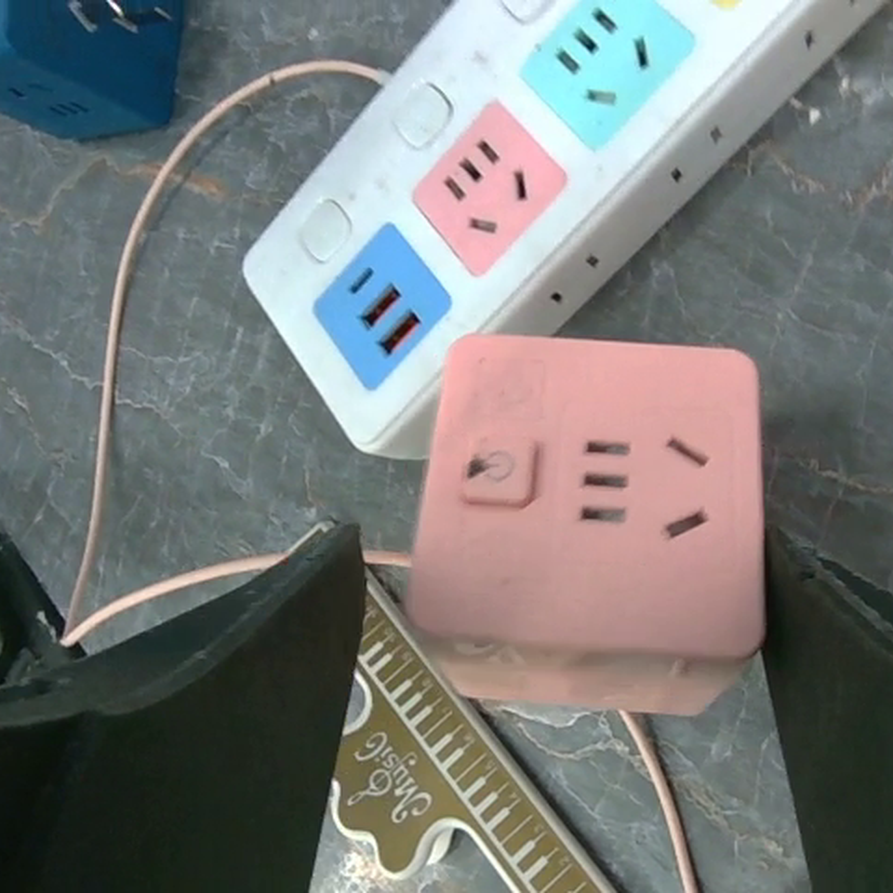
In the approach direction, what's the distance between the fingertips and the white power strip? 10.4 cm
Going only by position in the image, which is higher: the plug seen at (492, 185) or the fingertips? the plug seen at (492, 185)
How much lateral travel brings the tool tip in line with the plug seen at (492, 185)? 1.7 cm left
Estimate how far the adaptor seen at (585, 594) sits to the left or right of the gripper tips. 0.5 cm right
